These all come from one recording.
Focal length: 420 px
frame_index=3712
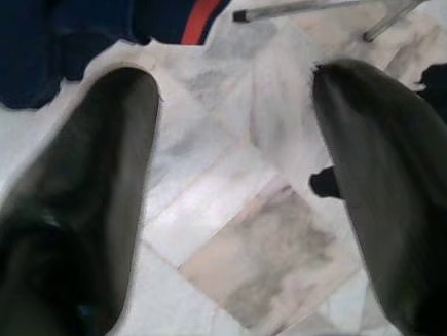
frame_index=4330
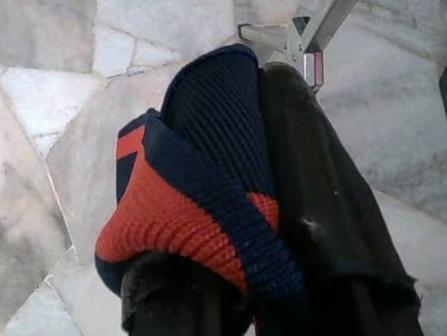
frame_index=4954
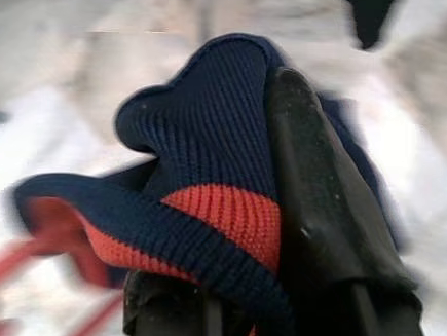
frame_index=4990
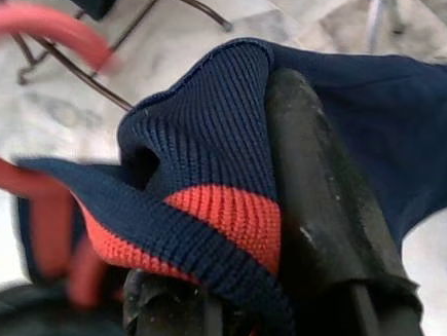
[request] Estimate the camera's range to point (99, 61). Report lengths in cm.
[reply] 12.4 cm
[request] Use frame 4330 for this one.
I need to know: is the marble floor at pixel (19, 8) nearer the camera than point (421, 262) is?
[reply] no
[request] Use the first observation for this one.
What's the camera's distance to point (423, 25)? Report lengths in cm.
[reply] 117.5 cm
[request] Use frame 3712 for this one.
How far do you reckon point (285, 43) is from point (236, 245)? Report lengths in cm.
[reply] 47.7 cm
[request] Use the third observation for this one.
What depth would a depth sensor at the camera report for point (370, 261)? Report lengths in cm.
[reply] 7.7 cm
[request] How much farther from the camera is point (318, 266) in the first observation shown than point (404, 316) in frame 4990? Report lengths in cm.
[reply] 96.8 cm
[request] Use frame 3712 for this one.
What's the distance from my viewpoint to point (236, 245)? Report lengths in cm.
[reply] 93.3 cm
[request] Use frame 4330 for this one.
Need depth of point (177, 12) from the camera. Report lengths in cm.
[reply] 80.7 cm
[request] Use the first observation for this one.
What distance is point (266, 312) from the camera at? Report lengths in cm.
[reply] 98.2 cm
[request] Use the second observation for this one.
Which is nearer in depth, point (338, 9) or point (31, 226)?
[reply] point (338, 9)
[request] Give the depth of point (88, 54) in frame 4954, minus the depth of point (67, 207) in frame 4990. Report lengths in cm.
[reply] 85.6 cm
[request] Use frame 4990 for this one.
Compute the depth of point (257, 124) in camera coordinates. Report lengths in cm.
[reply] 6.4 cm
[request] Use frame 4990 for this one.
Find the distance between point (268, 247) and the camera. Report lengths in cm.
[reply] 6.8 cm
